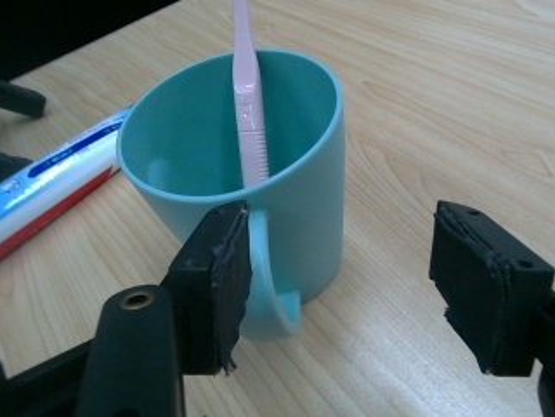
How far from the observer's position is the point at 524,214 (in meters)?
0.198

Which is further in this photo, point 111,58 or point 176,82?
point 111,58

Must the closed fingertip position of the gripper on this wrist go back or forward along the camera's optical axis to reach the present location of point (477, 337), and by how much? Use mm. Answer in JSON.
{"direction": "back", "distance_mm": 35}

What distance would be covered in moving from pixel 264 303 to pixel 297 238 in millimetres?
43

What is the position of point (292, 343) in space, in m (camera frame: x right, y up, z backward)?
(0.008, -0.066, -0.185)

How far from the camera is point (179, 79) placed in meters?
0.170

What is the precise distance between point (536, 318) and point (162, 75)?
1.267 feet

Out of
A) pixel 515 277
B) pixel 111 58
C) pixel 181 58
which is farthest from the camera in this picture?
pixel 111 58

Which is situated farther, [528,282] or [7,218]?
[7,218]

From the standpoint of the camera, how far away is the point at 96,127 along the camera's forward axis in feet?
0.995

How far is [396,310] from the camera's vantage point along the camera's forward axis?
0.599 feet

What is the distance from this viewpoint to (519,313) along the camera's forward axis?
0.220ft

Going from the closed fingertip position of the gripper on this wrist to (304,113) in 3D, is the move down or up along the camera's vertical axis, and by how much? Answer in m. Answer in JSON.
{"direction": "up", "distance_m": 0.051}

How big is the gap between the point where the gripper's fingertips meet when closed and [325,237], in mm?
48

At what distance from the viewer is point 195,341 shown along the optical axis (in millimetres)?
73

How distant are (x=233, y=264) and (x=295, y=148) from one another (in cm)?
12.3

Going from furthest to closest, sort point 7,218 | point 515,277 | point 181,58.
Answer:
point 181,58 > point 7,218 > point 515,277

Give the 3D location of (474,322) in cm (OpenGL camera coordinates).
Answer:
(4.2, -2.4, -7.7)

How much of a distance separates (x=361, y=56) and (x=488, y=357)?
1.010 ft

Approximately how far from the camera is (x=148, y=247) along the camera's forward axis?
9.63 inches

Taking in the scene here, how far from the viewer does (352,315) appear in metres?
0.186

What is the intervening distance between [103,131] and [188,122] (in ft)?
0.486

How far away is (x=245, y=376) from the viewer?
18.1 cm

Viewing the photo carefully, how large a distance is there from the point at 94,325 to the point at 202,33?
1.082 ft

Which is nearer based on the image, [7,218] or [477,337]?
[477,337]

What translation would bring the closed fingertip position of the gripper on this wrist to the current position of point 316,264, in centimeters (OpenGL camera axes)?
(-0.1, -1.9, -6.0)

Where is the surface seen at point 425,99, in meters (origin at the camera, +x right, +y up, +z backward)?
(0.112, 0.082, -0.276)
